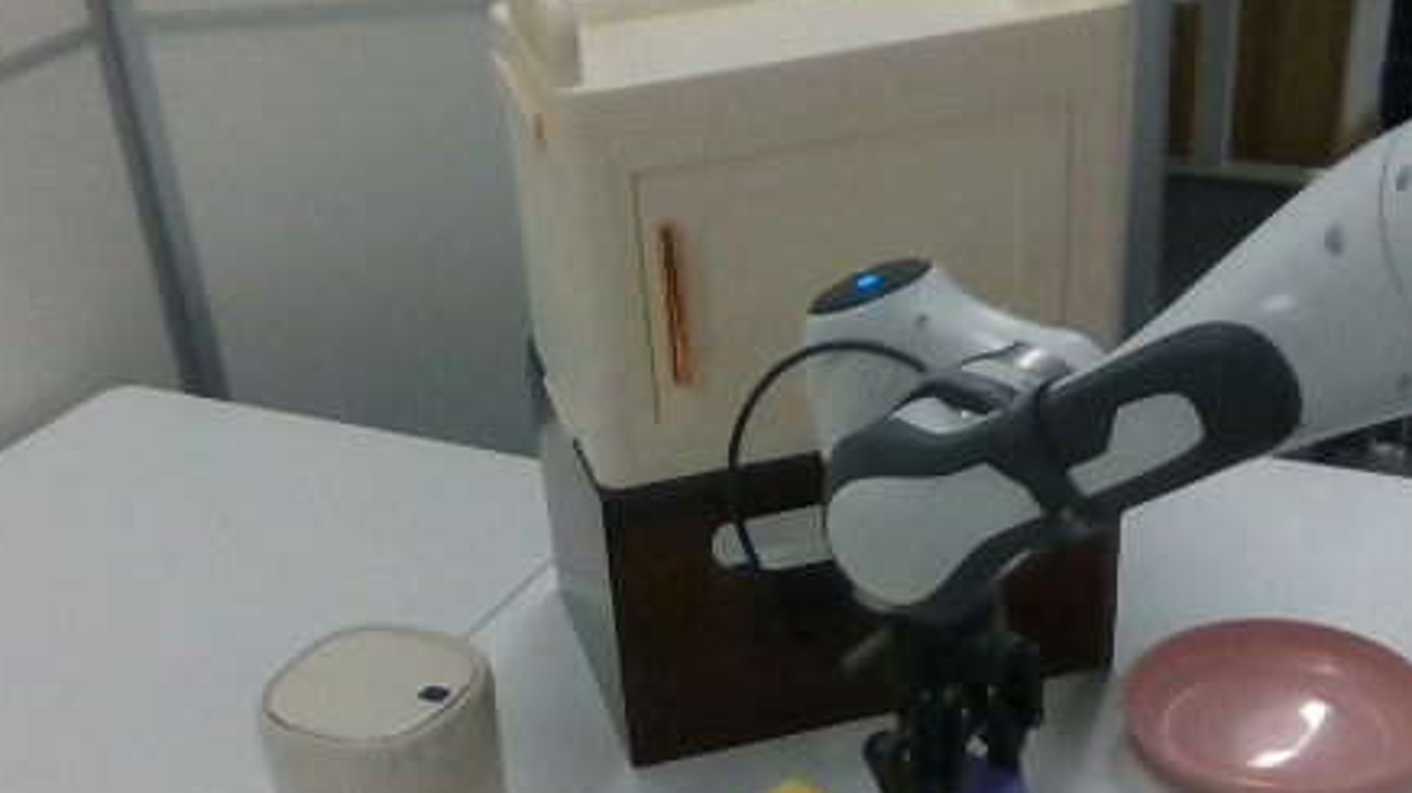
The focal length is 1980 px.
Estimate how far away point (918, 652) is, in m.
1.086
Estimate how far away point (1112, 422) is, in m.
0.818
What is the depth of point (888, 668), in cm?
110.9
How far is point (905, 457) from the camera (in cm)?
89.8
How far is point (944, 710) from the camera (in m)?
1.117
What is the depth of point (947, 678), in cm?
109.1
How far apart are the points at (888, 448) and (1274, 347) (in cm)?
19.0
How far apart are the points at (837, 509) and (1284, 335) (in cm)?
23.1
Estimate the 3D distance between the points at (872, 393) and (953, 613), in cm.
13.6
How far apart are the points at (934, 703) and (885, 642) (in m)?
0.046
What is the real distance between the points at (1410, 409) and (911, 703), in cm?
38.2
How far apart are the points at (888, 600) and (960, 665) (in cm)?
16.5
